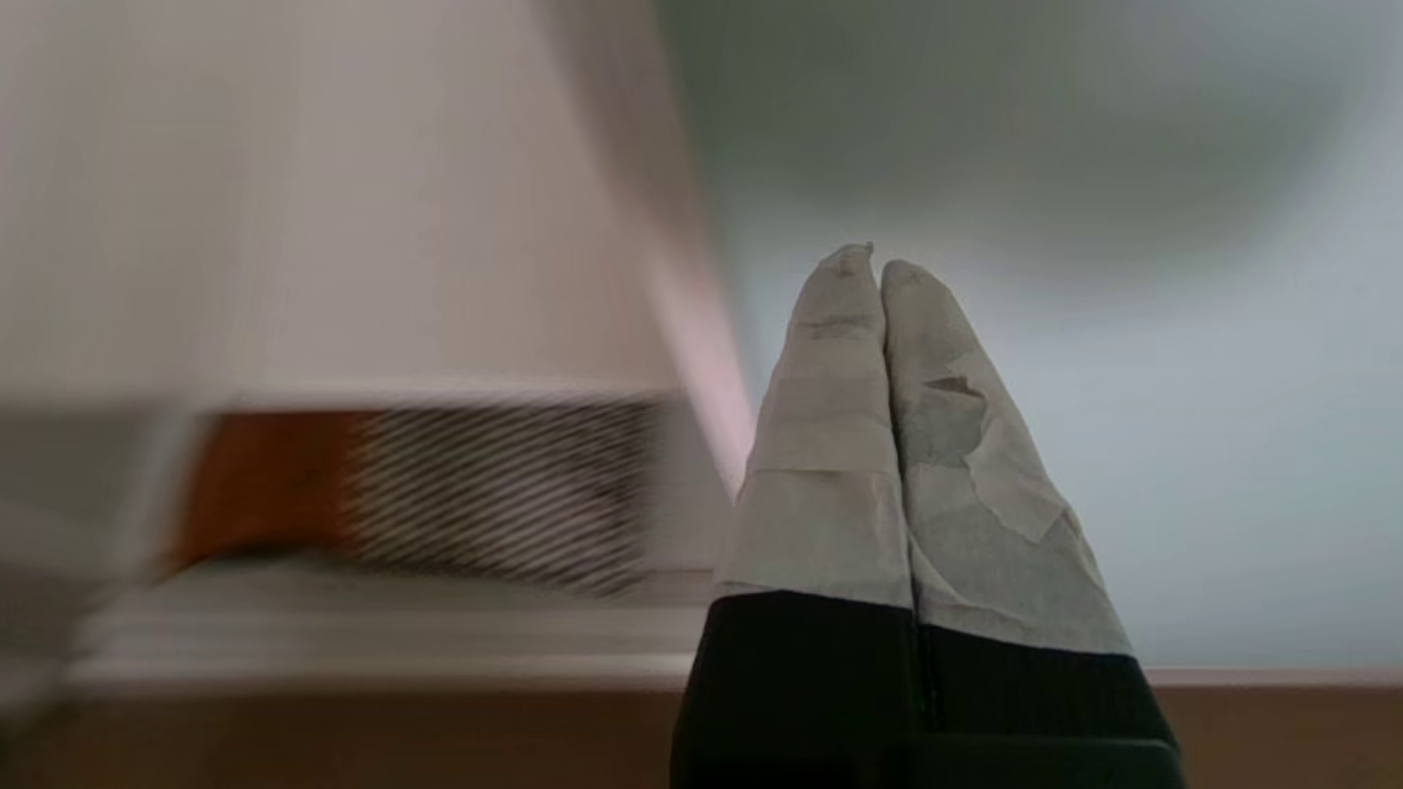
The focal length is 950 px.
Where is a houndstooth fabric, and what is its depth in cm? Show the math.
Pixel: (499, 490)
Edge pixels: (357, 470), (640, 499)
Size in the image = √((640 − 357)² + (499 − 470)²) = 284 px
Physical size ≈ 24.2 cm
Distance from the camera = focal length × physical size ÷ size in the image = 950 × 24.2 ÷ 284 = 81.0 cm
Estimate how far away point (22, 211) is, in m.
0.513
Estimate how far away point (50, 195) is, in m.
0.516
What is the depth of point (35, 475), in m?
0.764
